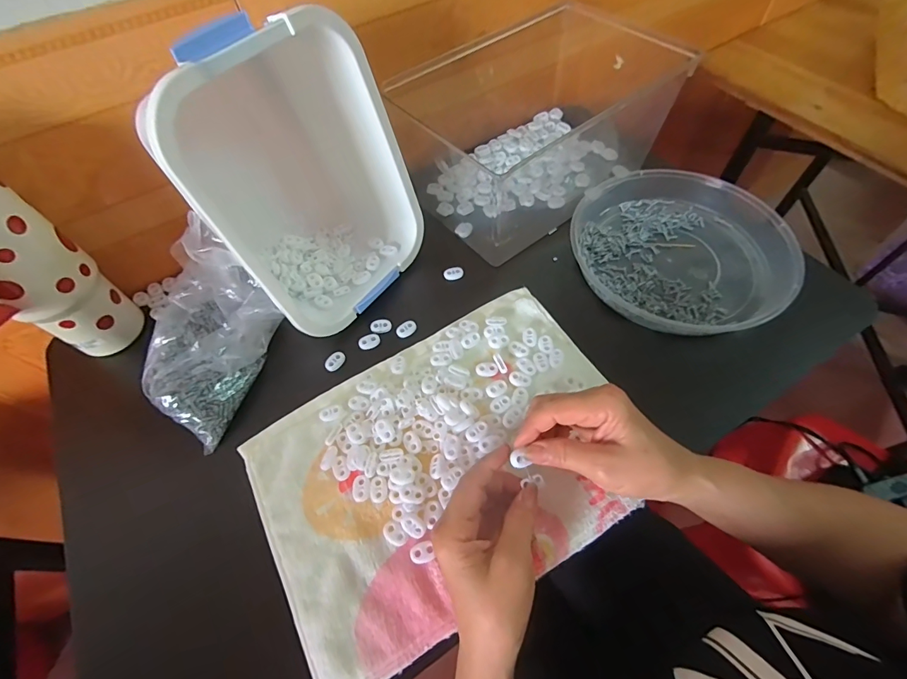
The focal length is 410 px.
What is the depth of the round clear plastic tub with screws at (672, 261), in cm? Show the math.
Endpoints: (572, 251), (802, 251)
Actual span ≈ 26.4 cm
Span in the image = 802 − 572 = 230 px
Depth = focal length × actual span / span in the image = 410 × 26.4 / 230 = 47.1 cm
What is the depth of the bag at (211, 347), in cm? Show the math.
Endpoints: (189, 213), (207, 454)
Actual span ≈ 23.1 cm
Span in the image = √((207 − 189)² + (454 − 213)²) = 242 px
Depth = focal length × actual span / span in the image = 410 × 23.1 / 242 = 39.1 cm
